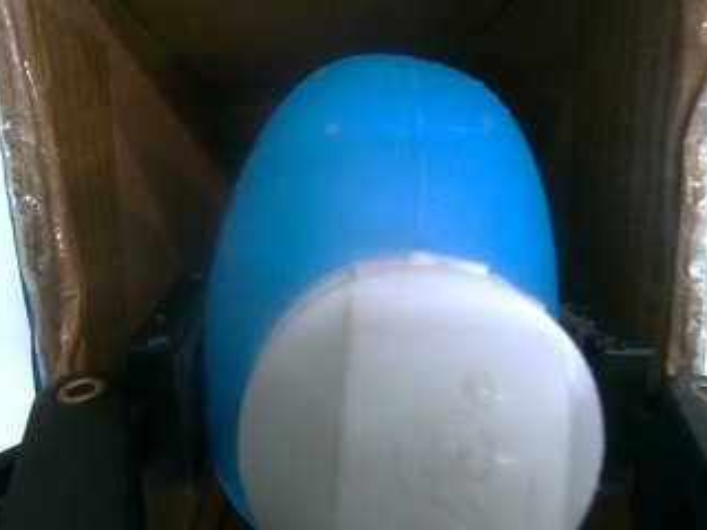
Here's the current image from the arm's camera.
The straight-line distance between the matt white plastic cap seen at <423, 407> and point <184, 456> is 40 millimetres.
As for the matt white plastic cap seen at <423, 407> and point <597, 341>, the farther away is point <597, 341>.
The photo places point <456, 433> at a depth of 55 millimetres.
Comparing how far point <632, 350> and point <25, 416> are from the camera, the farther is point <25, 416>.
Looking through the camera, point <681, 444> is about 65 millimetres away.
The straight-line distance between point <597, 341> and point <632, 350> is 5 millimetres.
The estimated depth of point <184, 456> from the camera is 71 millimetres.
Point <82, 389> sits 67 millimetres from the camera.
